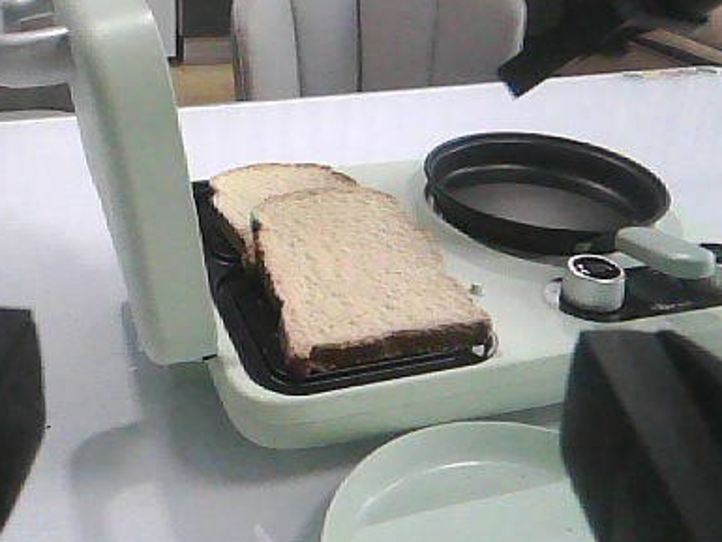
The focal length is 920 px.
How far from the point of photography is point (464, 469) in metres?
0.481

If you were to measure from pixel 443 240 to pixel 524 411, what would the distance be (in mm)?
119

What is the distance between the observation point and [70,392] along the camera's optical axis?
1.702 ft

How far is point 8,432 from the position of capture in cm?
9.3

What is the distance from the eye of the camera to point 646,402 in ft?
0.325

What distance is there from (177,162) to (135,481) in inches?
7.79

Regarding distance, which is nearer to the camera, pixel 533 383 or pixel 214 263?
pixel 533 383

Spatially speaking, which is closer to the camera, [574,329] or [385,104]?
[574,329]

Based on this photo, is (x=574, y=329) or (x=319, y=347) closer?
(x=319, y=347)

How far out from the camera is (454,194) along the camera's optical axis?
2.154ft

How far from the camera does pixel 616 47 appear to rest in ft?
1.616

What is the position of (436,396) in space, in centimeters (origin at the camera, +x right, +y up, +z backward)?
(3.7, -6.2, -47.0)

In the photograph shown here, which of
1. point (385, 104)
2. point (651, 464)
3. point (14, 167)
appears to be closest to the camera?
point (651, 464)

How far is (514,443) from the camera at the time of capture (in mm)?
488

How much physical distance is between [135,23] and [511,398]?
283 mm

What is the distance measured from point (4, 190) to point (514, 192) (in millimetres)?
410

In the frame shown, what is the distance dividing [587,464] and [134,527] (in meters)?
0.369

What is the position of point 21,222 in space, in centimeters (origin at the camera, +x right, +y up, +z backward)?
(-26.1, 3.7, -69.6)

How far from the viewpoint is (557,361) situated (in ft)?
1.610

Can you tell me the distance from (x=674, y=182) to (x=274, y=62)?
0.693 m

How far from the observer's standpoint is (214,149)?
33.06 inches

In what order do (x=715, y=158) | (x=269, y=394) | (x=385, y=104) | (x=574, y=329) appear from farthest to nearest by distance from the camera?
(x=385, y=104) → (x=715, y=158) → (x=574, y=329) → (x=269, y=394)

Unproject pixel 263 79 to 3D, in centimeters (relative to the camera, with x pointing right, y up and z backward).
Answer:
(-14.4, 28.3, -134.0)
